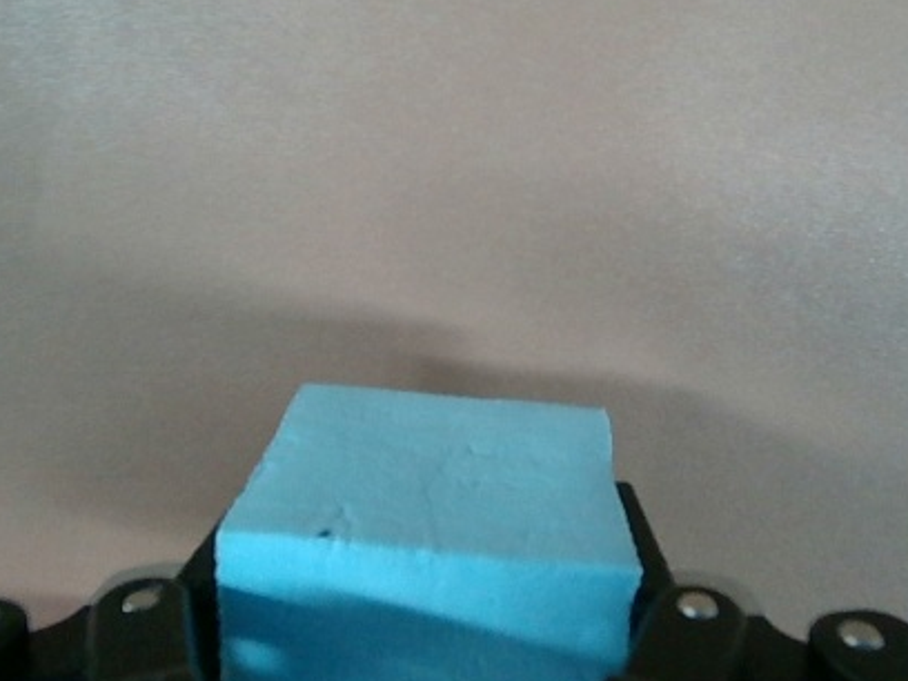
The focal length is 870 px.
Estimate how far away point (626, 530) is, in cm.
13.3
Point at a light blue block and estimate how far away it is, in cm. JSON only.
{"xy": [430, 570], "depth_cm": 11.8}
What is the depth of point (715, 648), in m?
0.104
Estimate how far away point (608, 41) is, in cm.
21.9
